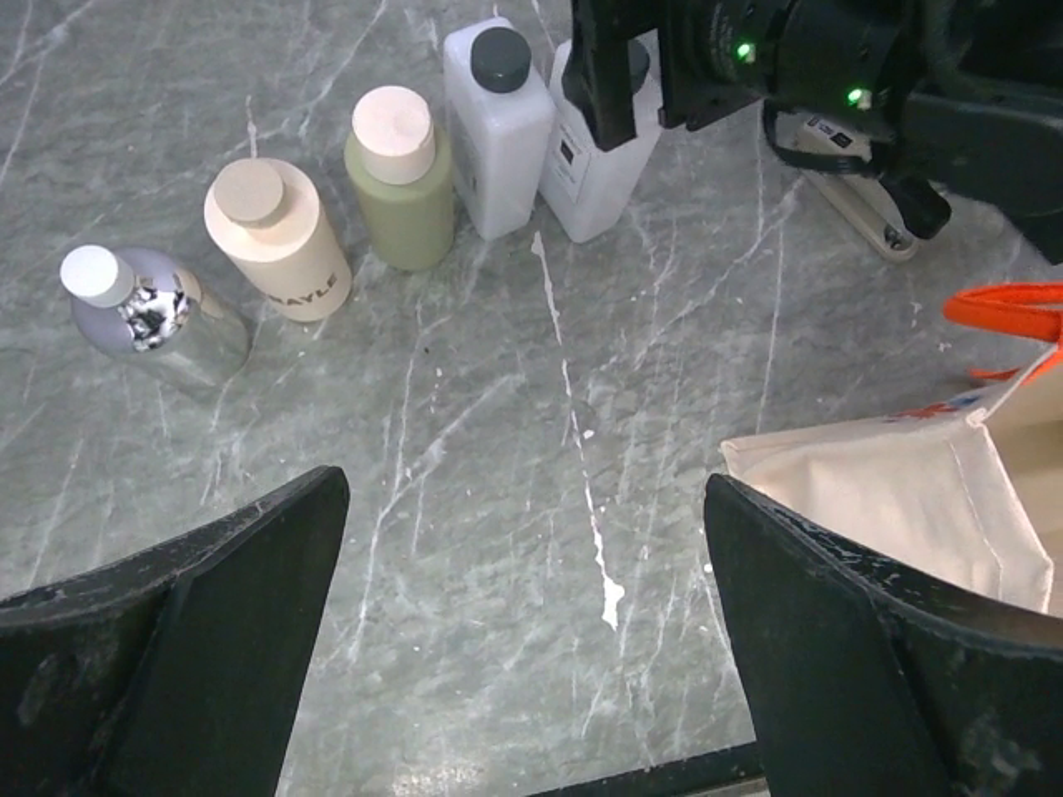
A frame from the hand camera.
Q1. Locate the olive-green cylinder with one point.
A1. x=399, y=183

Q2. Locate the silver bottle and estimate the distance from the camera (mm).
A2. x=150, y=316, 384 mm

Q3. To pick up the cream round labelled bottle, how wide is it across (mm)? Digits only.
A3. 69

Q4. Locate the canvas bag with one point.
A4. x=930, y=498

